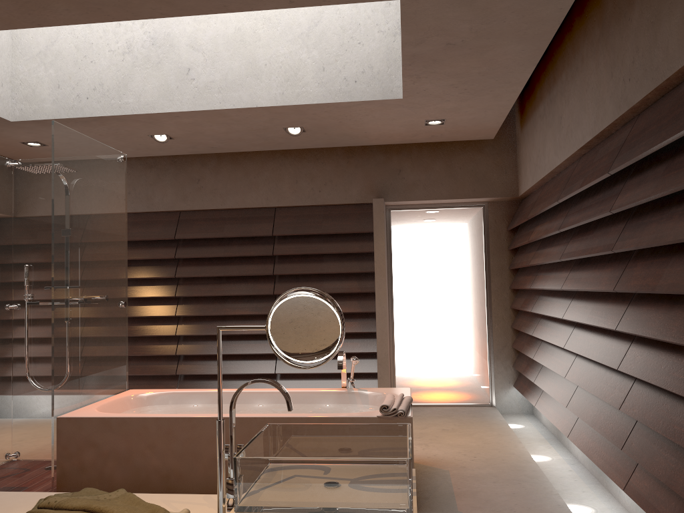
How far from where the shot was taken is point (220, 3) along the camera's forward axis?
270 cm

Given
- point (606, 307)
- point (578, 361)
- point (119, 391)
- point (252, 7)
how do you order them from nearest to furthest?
point (252, 7) → point (606, 307) → point (578, 361) → point (119, 391)

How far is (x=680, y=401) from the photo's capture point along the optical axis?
234 centimetres

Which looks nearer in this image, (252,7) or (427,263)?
(252,7)

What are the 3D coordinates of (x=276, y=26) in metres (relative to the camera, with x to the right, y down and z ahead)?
(-0.47, -1.66, 4.27)

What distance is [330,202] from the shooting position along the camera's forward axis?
576 centimetres

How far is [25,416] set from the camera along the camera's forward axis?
430 cm

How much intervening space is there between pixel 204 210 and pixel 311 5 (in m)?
3.53

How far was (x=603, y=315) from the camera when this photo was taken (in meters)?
3.10

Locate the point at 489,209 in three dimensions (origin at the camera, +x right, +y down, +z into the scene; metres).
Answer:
(1.46, -0.46, 5.83)

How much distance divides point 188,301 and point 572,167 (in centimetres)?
374

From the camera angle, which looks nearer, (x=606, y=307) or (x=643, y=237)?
(x=643, y=237)

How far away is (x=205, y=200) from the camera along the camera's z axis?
5.89 m

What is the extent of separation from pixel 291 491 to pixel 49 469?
341 cm

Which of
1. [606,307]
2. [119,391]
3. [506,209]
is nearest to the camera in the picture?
[606,307]

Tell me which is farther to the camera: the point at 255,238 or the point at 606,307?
the point at 255,238

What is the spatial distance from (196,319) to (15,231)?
194 centimetres

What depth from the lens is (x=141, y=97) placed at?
4.35m

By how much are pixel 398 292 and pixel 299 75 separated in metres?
2.52

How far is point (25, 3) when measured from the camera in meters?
2.66

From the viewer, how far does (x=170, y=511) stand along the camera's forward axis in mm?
1582

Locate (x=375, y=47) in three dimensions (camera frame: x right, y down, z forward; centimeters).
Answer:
(24, -148, 418)

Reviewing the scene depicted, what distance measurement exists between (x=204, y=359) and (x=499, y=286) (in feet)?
9.79
